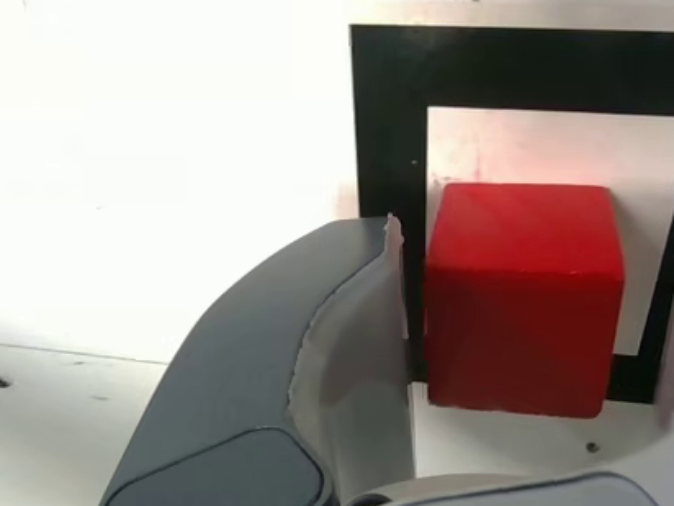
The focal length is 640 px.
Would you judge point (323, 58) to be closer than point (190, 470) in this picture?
No

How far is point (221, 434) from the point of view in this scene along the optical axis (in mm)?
76

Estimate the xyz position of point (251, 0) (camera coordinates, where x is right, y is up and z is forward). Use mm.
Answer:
(-19, 57, 150)

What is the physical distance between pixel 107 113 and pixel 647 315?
154 millimetres

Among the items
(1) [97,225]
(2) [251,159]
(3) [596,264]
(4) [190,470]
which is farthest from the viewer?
(1) [97,225]

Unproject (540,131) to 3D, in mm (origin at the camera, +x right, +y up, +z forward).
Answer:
(48, 29, 149)

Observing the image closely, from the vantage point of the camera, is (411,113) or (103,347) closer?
(411,113)

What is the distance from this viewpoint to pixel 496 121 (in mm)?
150

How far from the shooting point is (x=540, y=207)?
0.144m

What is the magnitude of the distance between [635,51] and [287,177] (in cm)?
8.9

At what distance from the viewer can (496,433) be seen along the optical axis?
0.201 meters

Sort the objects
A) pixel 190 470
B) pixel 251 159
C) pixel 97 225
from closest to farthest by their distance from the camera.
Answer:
pixel 190 470 < pixel 251 159 < pixel 97 225

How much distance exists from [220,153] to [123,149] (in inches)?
1.10

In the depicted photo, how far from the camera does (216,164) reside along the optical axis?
17.5cm

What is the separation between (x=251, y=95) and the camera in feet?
0.533

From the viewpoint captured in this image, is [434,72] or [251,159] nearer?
[434,72]

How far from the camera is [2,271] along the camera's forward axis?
215mm

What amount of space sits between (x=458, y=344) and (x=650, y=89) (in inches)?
2.81

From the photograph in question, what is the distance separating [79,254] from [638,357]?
0.170 metres

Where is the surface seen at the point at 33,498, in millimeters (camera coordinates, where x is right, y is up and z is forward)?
(-133, -108, 287)

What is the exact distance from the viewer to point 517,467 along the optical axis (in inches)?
8.17

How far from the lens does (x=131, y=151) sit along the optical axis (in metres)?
0.179
